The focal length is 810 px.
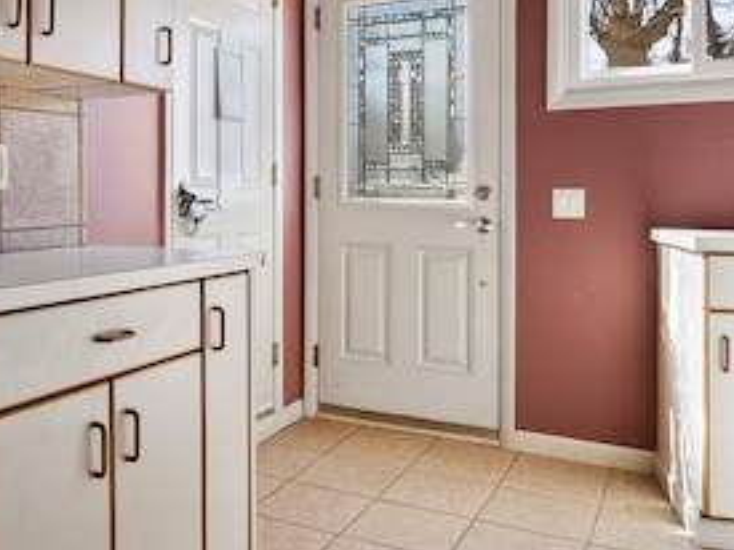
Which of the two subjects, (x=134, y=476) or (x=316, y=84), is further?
(x=316, y=84)

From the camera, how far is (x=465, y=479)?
3291 millimetres

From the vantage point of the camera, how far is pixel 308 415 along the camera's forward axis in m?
3.97

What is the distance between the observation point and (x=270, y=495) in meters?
2.96

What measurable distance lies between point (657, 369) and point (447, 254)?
913 mm

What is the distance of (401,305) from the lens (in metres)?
3.80

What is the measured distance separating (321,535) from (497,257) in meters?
1.52

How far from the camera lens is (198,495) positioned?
1.83 metres

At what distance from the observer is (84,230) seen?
2.33 metres

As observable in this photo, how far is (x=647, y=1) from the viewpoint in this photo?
136 inches

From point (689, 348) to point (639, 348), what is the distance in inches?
23.4

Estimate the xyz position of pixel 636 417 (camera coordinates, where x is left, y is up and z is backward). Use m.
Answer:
(-1.01, -0.55, -3.54)

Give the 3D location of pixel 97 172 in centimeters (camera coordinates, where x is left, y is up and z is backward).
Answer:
(85, 32, -241)

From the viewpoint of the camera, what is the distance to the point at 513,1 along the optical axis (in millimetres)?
3539

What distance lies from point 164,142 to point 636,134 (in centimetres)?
186

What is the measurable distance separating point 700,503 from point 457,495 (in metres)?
0.75

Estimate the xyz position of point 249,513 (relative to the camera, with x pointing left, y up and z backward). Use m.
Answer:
(0.31, -0.61, -2.08)

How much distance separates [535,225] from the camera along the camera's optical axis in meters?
3.60

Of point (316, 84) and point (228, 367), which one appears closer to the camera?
point (228, 367)

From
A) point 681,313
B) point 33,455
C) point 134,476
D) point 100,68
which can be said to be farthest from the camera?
point 681,313

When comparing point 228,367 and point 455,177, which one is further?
point 455,177

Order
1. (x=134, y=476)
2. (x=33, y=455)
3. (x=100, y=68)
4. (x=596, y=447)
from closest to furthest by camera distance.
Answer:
1. (x=33, y=455)
2. (x=134, y=476)
3. (x=100, y=68)
4. (x=596, y=447)

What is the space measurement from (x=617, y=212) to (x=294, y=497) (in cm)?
170
